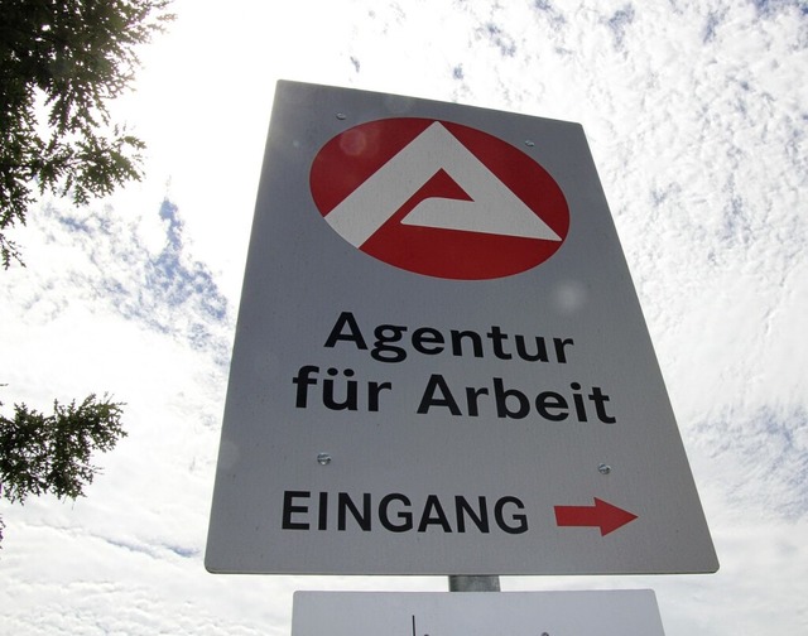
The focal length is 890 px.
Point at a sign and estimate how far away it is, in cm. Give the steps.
Location: (441, 359)
Edges: (304, 86), (551, 571)
Span in pixels = √((551 − 304)² + (571 − 86)²) = 544 px
True span ≈ 77.4 cm
Depth = focal length × true span / span in pixels = 890 × 77.4 / 544 = 126.6 cm
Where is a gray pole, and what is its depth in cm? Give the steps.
Location: (474, 583)
Edges: (450, 583), (499, 584)
Span in pixels = √((499 − 450)² + (584 − 583)²) = 49 px
True span ≈ 6.0 cm
Depth = focal length × true span / span in pixels = 890 × 6.0 / 49 = 109.0 cm
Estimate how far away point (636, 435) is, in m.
1.250
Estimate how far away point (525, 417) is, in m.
1.237
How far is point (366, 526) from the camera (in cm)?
110.8
